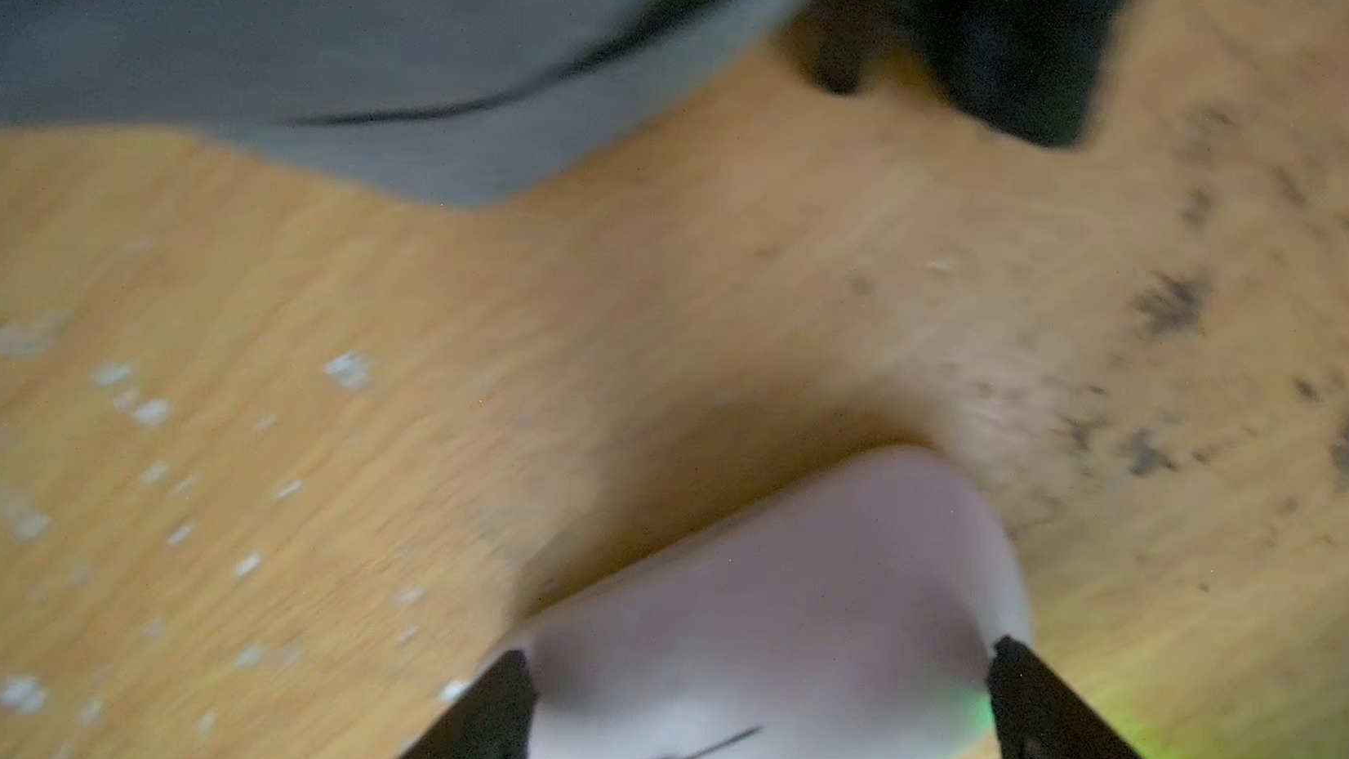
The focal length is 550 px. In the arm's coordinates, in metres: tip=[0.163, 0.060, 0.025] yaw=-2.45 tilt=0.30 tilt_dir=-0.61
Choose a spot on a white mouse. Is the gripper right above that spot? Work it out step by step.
White mouse: at (769, 601)
Where the gripper would land: (742, 680)
Error right in the image ~ 0.005 m
Error up in the image ~ 0.012 m
Image right, in the arm's axes = (cos(yaw), sin(yaw)) = (cos(-2.45), sin(-2.45)) = (-0.770, -0.638)
Image up, in the arm's axes = (-sin(yaw), cos(yaw)) = (0.638, -0.770)
Move = error right * image right + error up * image up = 0.005 * (-0.770, -0.638) + 0.012 * (0.638, -0.770) = (0.004, -0.012) m
Target = tip + move = (0.163, 0.060) + (0.004, -0.012) = (0.167, 0.048) m
Length of the move = sqrt(0.004**2 + (-0.012)**2) = 0.013 m
Lined up (within 0.02 m)? 0.013 < 0.02, so yes
